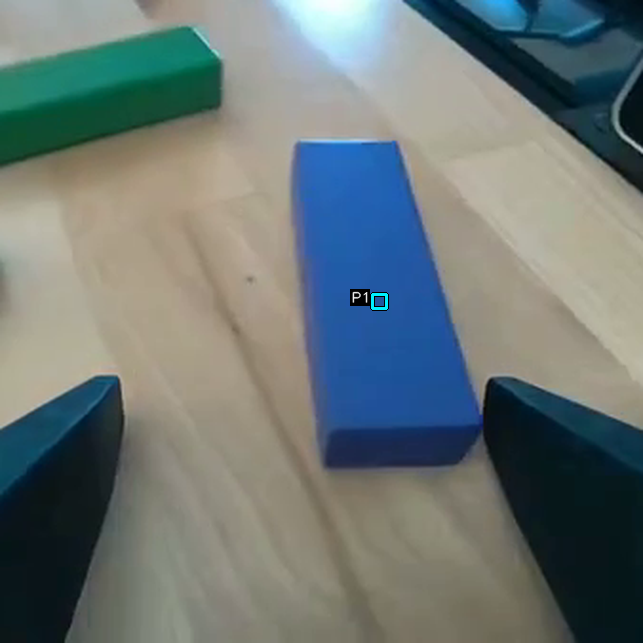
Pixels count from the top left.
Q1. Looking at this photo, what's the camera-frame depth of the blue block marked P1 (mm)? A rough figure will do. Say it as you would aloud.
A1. one hundred fourteen millimetres

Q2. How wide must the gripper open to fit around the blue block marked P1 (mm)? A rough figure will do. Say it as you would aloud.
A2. twenty-six millimetres

